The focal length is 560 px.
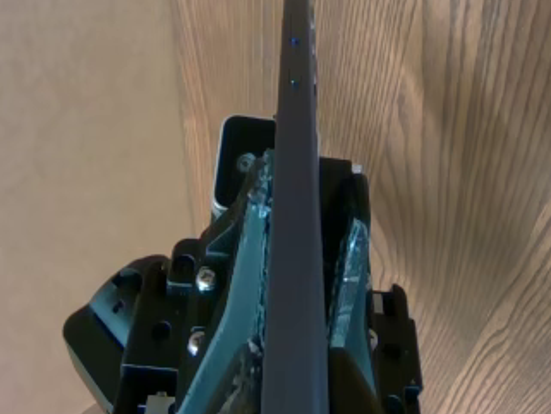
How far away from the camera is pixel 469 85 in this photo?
334 mm

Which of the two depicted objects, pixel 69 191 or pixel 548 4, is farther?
pixel 69 191

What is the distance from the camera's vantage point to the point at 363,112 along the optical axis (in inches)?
16.26

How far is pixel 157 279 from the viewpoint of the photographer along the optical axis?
20.6cm

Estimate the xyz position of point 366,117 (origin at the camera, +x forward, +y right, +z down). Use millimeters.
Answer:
(412, 69, -67)

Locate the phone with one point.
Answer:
(296, 208)

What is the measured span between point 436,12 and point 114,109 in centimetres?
34.0

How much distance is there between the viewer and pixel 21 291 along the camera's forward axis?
0.60 m

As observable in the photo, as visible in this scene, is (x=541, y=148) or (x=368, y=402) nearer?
(x=368, y=402)

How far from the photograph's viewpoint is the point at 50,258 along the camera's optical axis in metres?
0.61

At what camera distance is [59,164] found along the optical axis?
1.774 feet

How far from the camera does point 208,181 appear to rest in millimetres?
654

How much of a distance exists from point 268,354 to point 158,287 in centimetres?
13.4

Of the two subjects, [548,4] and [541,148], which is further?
[541,148]

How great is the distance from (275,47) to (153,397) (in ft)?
1.06

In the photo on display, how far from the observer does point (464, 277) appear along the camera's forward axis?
0.43 meters

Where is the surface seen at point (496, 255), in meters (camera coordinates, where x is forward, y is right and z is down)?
(0.391, 0.159, 0.034)

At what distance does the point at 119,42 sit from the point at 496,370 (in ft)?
1.43
